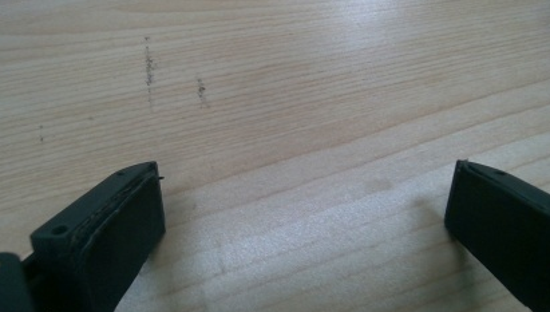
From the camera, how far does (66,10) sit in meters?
0.146

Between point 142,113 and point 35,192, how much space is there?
47 mm

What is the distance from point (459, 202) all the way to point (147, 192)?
84mm

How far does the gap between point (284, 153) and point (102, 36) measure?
106 mm

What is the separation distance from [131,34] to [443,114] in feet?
0.471

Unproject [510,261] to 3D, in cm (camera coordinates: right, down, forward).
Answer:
(5.3, 2.4, 6.6)

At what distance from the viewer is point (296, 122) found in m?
0.115

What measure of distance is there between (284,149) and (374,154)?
33mm

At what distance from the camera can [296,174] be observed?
105 mm

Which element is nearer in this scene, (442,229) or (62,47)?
(442,229)

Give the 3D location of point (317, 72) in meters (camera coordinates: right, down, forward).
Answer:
(0.018, -0.036, 0.126)

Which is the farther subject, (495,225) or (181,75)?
(181,75)

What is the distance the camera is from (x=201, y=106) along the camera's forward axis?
11.9cm

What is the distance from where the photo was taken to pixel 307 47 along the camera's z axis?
0.433ft

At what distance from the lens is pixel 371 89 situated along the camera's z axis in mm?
121

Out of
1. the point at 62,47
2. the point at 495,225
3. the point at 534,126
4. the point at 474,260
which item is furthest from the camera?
the point at 62,47

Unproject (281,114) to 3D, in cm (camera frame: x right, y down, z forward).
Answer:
(0.3, -1.7, 11.6)

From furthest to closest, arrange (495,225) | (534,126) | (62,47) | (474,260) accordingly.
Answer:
1. (62,47)
2. (534,126)
3. (474,260)
4. (495,225)

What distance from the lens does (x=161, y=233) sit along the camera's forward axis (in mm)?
91

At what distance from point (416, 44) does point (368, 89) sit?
0.036 meters

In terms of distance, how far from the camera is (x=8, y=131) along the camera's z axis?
11.5 cm

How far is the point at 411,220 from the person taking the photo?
0.319 feet

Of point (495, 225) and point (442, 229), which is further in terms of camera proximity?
point (442, 229)
